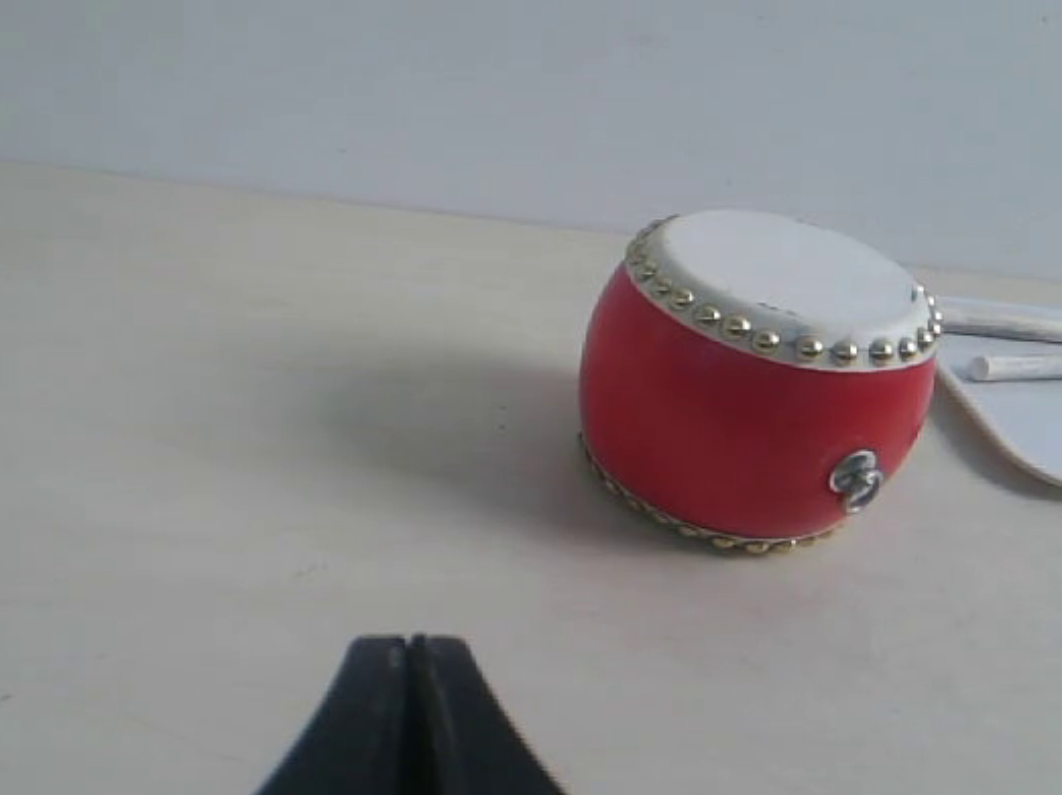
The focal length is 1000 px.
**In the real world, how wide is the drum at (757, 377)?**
131mm

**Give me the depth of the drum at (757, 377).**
355mm

